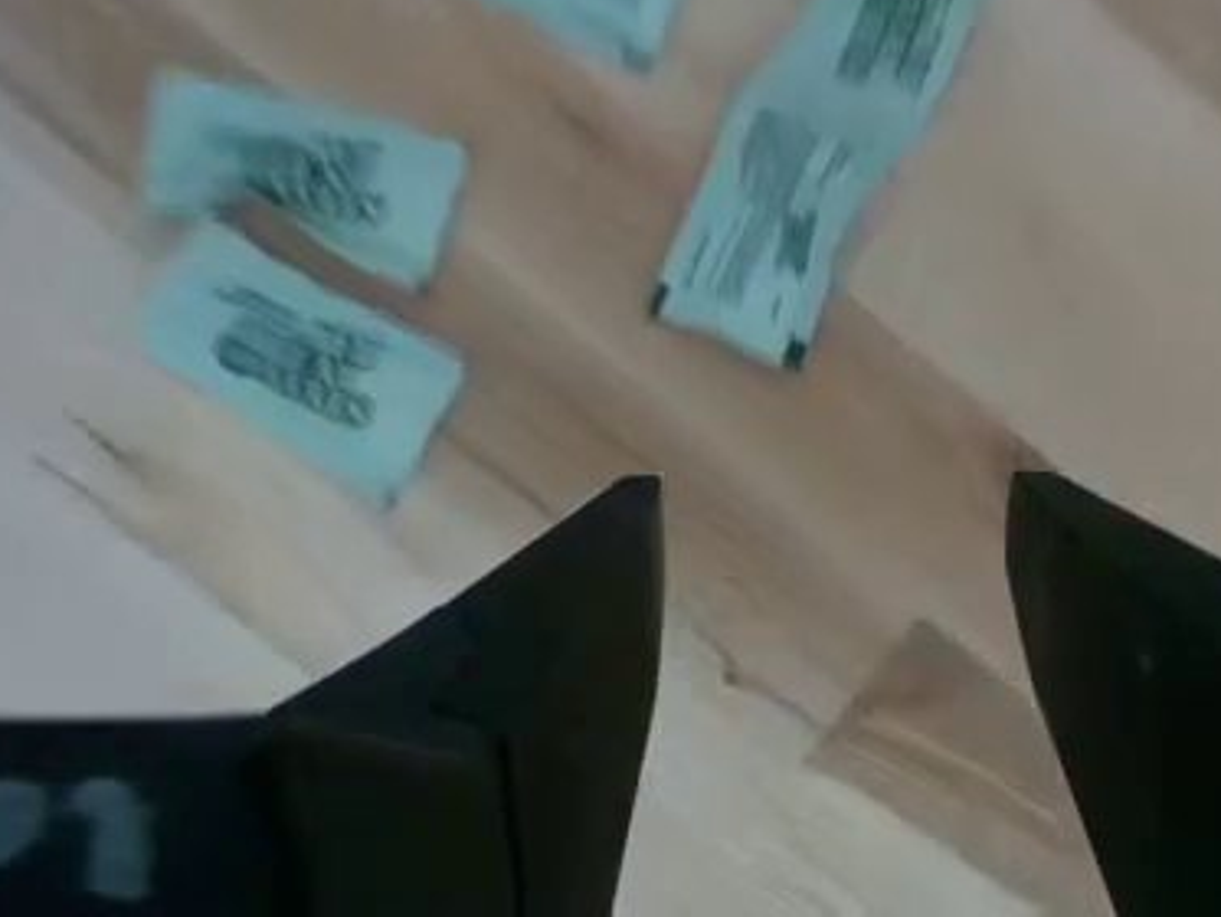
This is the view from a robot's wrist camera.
Query: Give the depth of the light green sachet at (x=338, y=381) relative to the camera. Reply in plain English.
Result: Relative to the camera, the light green sachet at (x=338, y=381) sits at a depth of 0.215 m.
Query: What's the minimum gripper opening that fits around the light green sachet at (x=338, y=381)? Reply in plain English.
Result: The width of the light green sachet at (x=338, y=381) is 0.030 m.
Query: Actual length of the light green sachet at (x=338, y=381), please. Reply in plain English.
Result: Tip to tip, the light green sachet at (x=338, y=381) measures about 0.063 m.
